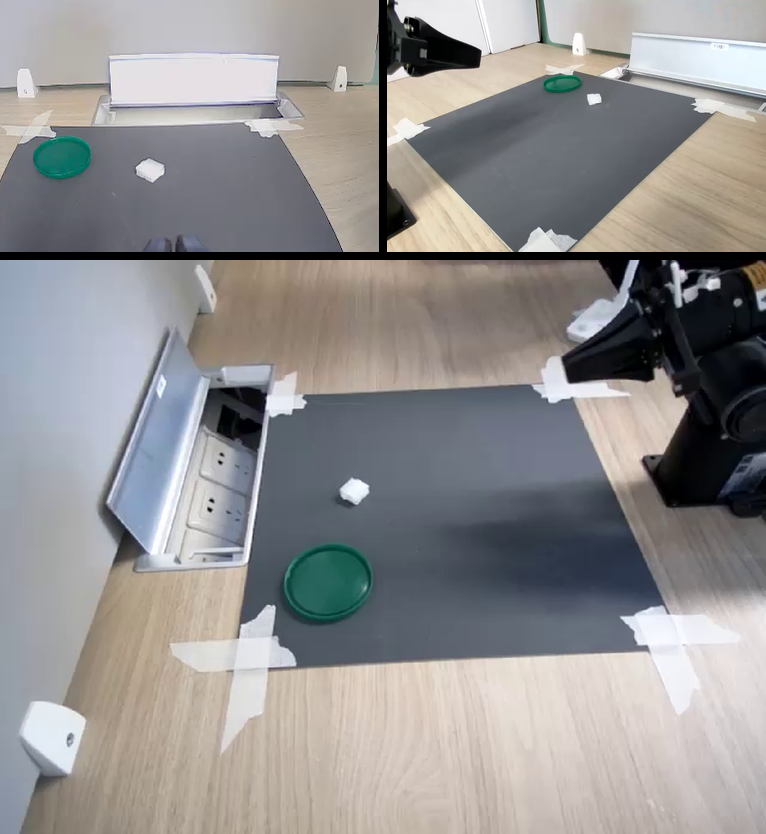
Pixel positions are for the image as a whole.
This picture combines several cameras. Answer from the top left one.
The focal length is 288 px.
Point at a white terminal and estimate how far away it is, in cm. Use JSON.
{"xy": [150, 168], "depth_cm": 31.5}
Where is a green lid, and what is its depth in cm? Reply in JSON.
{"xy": [62, 158], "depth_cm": 33.0}
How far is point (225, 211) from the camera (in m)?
0.266
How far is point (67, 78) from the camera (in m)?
0.503
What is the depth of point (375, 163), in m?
0.312
